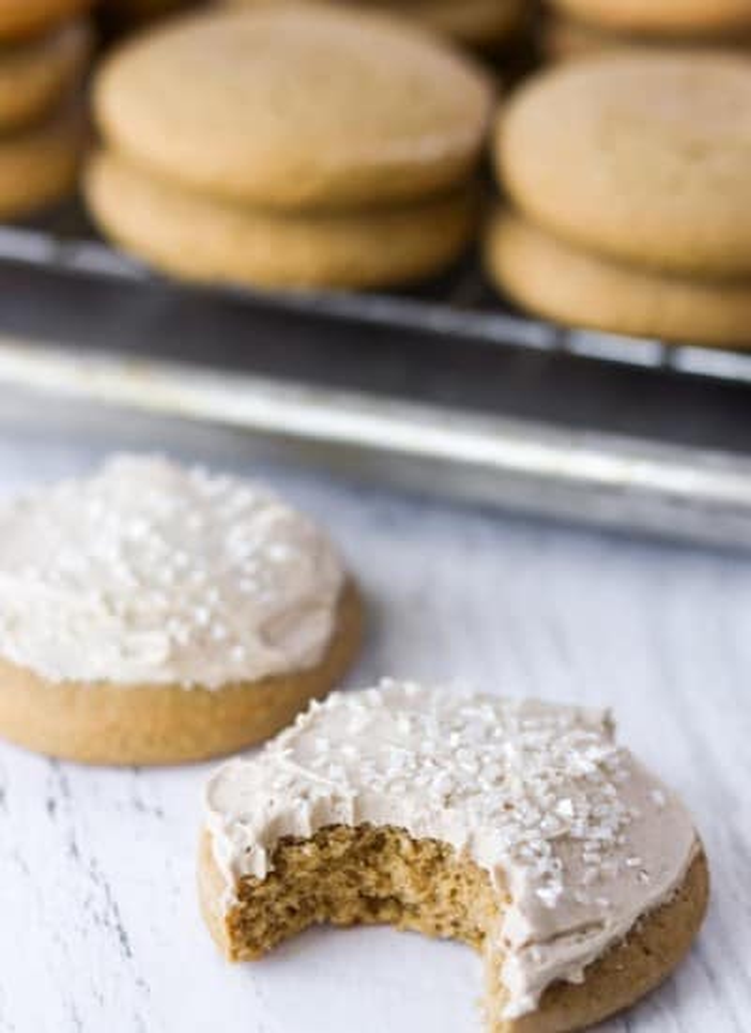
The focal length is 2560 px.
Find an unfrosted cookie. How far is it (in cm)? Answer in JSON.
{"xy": [273, 233], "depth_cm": 44.1}
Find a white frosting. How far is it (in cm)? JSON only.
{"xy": [477, 806], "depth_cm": 35.1}
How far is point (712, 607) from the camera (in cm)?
42.7
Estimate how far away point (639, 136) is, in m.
0.435
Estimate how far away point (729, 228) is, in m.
0.418
